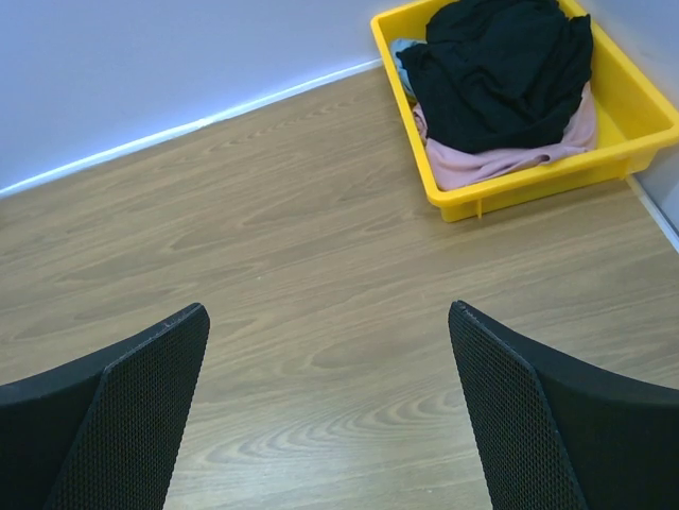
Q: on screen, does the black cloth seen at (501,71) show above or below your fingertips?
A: Above
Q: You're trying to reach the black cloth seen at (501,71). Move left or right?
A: Right
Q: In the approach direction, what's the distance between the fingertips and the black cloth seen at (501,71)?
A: 36.2 cm
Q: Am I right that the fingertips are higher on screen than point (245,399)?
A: Yes
